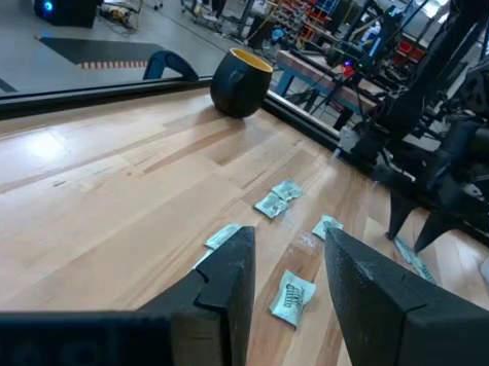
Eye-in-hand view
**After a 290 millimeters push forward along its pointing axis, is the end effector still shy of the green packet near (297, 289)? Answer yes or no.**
no

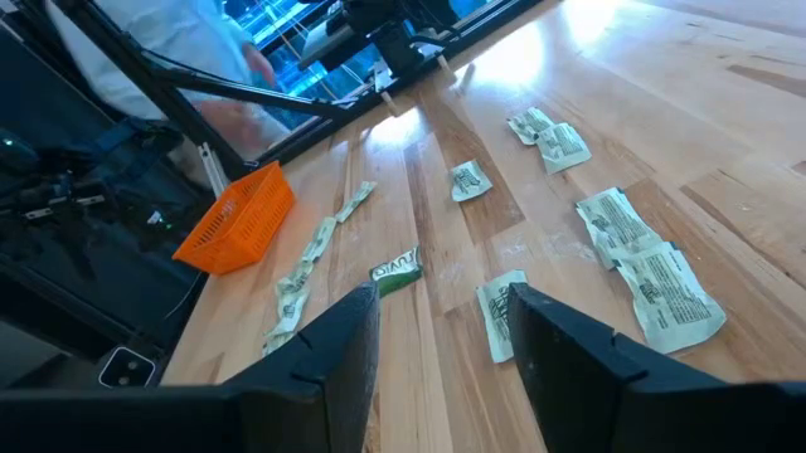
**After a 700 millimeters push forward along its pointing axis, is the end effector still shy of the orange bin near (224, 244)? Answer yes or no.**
no

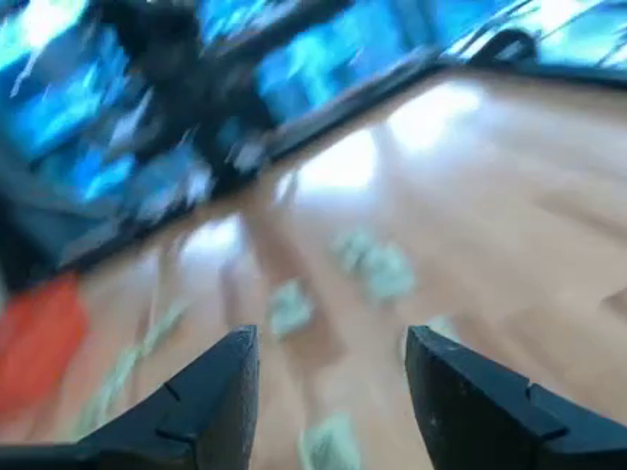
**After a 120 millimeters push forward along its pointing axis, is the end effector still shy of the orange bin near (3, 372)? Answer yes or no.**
yes

